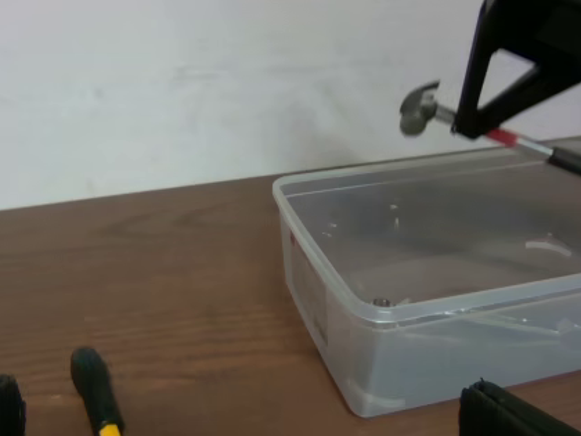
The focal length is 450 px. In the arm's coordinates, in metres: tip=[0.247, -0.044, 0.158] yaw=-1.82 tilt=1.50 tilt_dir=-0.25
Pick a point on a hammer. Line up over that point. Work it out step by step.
Hammer: at (422, 110)
Where the gripper would land: below the image
Gap right in the image ≈ 0.124 m
Gap up in the image ≈ 0.246 m
Image right, in the arm's axes = (cos(yaw), sin(yaw)) = (cos(-1.82), sin(-1.82)) = (-0.247, -0.969)
Image up, in the arm's axes = (-sin(yaw), cos(yaw)) = (0.969, -0.247)
Move = gap right × image right + gap up × image up = 0.124 × (-0.247, -0.969) + 0.246 × (0.969, -0.247) = (0.208, -0.181) m
New position = tip + move = (0.247, -0.044) + (0.208, -0.181) = (0.455, -0.225) m
Distance to move = √(0.208² + (-0.181)²) = 0.276 m
Already lined up (within 0.02 m)? 0.276 ≥ 0.02, so no
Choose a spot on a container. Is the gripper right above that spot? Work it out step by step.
Container: at (480, 269)
Where the gripper would land: below the image
Gap right in the image ≈ 0.214 m
Gap up in the image ≈ 0.281 m
Image right, in the arm's axes = (cos(yaw), sin(yaw)) = (cos(-1.82), sin(-1.82)) = (-0.247, -0.969)
Image up, in the arm's axes = (-sin(yaw), cos(yaw)) = (0.969, -0.247)
Move = gap right × image right + gap up × image up = 0.214 × (-0.247, -0.969) + 0.281 × (0.969, -0.247) = (0.219, -0.277) m
New position = tip + move = (0.247, -0.044) + (0.219, -0.277) = (0.466, -0.321) m
Distance to move = √(0.219² + (-0.277)²) = 0.353 m
Lined up (within 0.02 m)? 0.353 ≥ 0.02, so no
